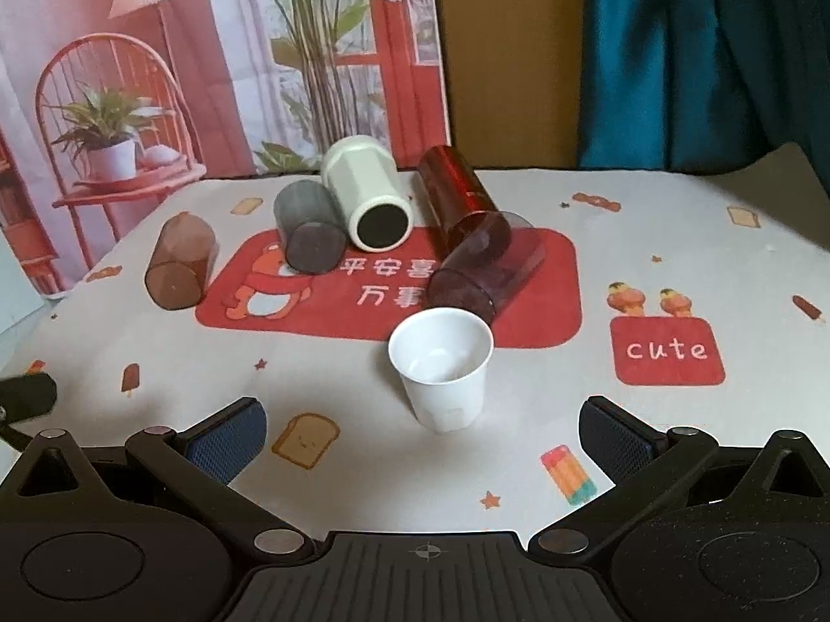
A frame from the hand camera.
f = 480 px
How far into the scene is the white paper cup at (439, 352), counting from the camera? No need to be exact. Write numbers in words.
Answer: thirteen inches
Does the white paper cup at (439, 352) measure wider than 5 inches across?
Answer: no
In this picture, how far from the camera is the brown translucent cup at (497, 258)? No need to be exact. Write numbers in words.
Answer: fifteen inches
